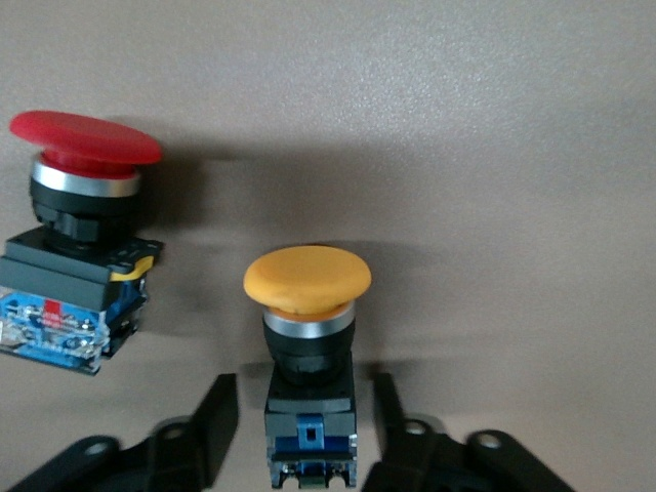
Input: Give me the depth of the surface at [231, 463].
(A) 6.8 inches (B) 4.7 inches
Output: A
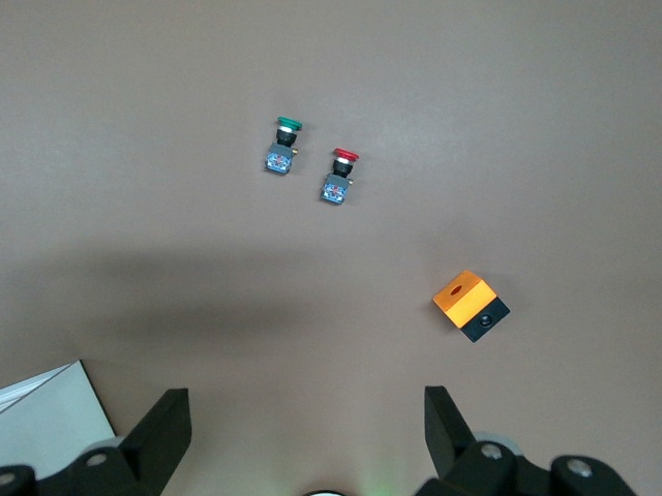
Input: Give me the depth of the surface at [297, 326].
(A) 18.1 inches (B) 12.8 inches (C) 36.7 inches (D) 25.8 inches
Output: D
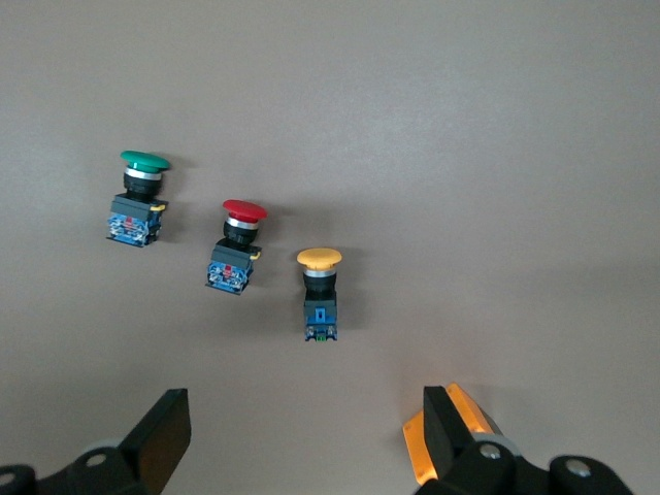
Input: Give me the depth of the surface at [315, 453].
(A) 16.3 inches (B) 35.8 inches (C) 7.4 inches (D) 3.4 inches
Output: A
